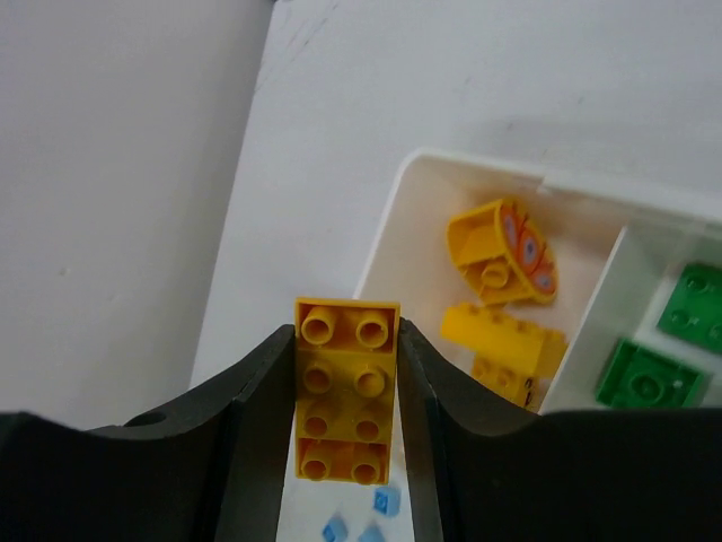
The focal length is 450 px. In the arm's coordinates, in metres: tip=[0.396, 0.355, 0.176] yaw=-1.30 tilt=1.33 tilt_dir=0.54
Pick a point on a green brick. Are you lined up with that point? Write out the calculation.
Green brick: pixel (643, 378)
Where the gripper would land if it went straight down: (347, 331)
Gap right in the image ≈ 0.048 m
Gap up in the image ≈ -0.012 m
Image right, in the arm's axes = (cos(yaw), sin(yaw)) = (cos(-1.30), sin(-1.30)) = (0.267, -0.964)
Image up, in the arm's axes = (-sin(yaw), cos(yaw)) = (0.964, 0.267)
Move = gap right × image right + gap up × image up = 0.048 × (0.267, -0.964) + (-0.012) × (0.964, 0.267) = (0.001, -0.049) m
New position = tip + move = (0.396, 0.355) + (0.001, -0.049) = (0.397, 0.306) m
Distance to move = √(0.001² + (-0.049)²) = 0.049 m
Lined up (within 0.02 m)? 0.049 ≥ 0.02, so no
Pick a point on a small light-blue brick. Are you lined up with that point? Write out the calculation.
Small light-blue brick: pixel (387, 497)
Where the gripper would land if it went straight down: (347, 331)
Gap right in the image ≈ -0.130 m, ignoring height (the point only appears right of the landing spot because of the viewpoint)
Gap up in the image ≈ -0.075 m
Image right, in the arm's axes = (cos(yaw), sin(yaw)) = (cos(-1.30), sin(-1.30)) = (0.267, -0.964)
Image up, in the arm's axes = (-sin(yaw), cos(yaw)) = (0.964, 0.267)
Move = gap right × image right + gap up × image up = -0.130 × (0.267, -0.964) + (-0.075) × (0.964, 0.267) = (-0.107, 0.105) m
New position = tip + move = (0.396, 0.355) + (-0.107, 0.105) = (0.289, 0.460) m
Distance to move = √((-0.107)² + 0.105²) = 0.150 m
Lined up (within 0.02 m)? 0.150 ≥ 0.02, so no
